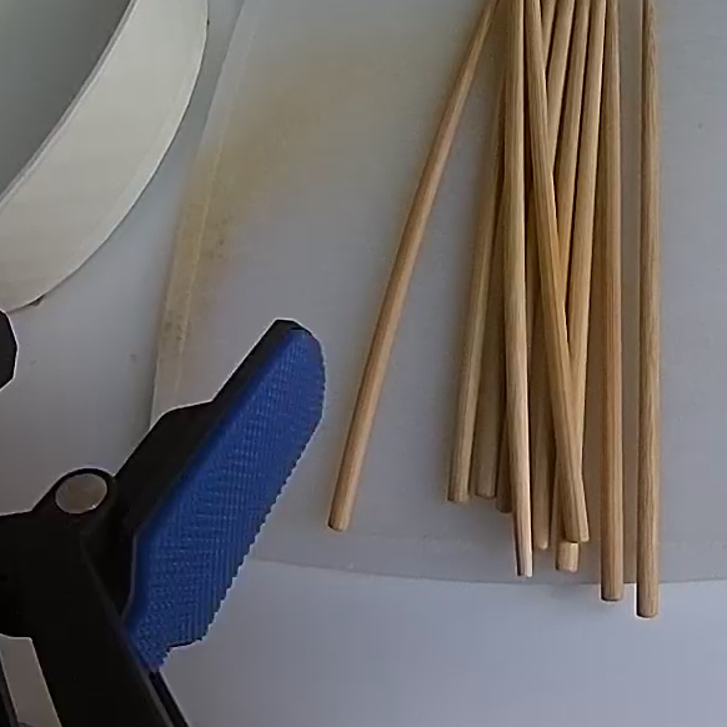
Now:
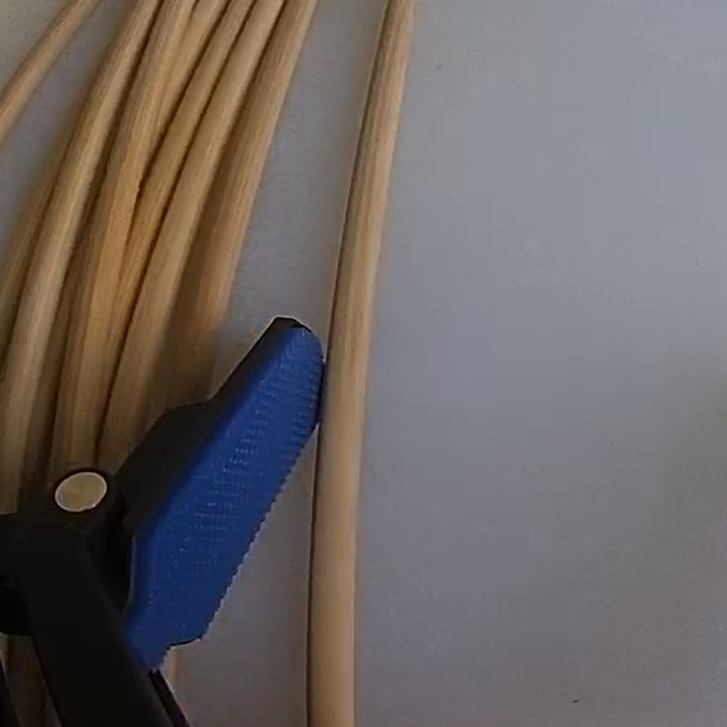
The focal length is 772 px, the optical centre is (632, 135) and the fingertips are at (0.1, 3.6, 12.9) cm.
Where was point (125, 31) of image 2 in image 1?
[507, 123]
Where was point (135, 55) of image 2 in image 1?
[523, 145]
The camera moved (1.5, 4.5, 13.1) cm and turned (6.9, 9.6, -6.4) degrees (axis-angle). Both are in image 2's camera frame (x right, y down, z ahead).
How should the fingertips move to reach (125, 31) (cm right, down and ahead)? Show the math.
Same point in image 1: (507, 123)
Lens distortion: too large to triangulate
Estimated depth ≈ 13.5 cm
Right of the camera ≈ -10.6 cm
Down from the camera ≈ -2.2 cm
Offset = (right, down, depth) − fingertips = (-10.6, -2.2, 13.5) − (0.1, 3.6, 12.9) = (-10.7, -5.8, 0.6) cm
Between the fingers? no
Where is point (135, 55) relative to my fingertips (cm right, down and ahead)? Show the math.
Same point in image 1: (523, 145)
Lens distortion: too large to triangulate
Estimated depth ≈ 13.4 cm
Right of the camera ≈ -10.2 cm
Down from the camera ≈ -1.7 cm
Offset = (right, down, depth) − fingertips = (-10.2, -1.7, 13.4) − (0.1, 3.6, 12.9) = (-10.3, -5.3, 0.5) cm
Between the fingers? no
